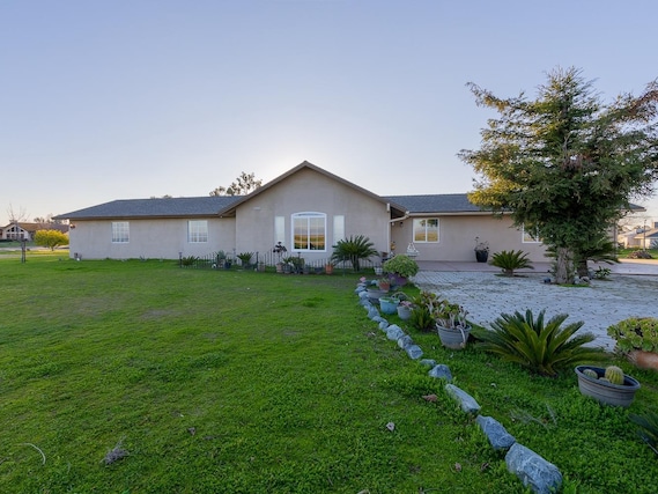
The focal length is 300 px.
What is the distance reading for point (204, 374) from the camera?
335 centimetres

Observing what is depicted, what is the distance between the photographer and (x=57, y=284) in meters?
9.30

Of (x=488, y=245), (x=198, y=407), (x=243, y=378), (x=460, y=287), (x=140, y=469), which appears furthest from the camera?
(x=488, y=245)

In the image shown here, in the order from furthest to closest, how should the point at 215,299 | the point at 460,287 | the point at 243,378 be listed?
the point at 460,287
the point at 215,299
the point at 243,378

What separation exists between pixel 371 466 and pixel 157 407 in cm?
198

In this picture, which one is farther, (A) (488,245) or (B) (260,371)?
(A) (488,245)

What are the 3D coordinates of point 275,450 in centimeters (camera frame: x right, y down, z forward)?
(-40, 151, 217)

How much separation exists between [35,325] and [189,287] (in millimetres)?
4090

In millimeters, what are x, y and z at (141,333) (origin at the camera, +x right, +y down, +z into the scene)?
(-3099, 1437, 4716)

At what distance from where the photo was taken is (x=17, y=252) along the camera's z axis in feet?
86.6

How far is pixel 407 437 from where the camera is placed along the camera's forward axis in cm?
237

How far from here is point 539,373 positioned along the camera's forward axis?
11.8 feet

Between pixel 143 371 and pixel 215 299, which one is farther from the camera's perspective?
pixel 215 299

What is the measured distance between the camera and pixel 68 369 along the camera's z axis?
11.1 feet

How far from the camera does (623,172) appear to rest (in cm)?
862

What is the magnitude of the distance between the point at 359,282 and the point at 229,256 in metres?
9.37

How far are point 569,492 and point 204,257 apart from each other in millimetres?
17552

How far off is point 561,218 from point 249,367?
37.2 feet

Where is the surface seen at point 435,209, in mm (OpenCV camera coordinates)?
(5887, -2043, 16914)

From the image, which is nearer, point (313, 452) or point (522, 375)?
point (313, 452)

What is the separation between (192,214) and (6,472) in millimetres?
16249

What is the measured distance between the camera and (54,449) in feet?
6.83

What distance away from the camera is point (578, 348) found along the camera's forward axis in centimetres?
362
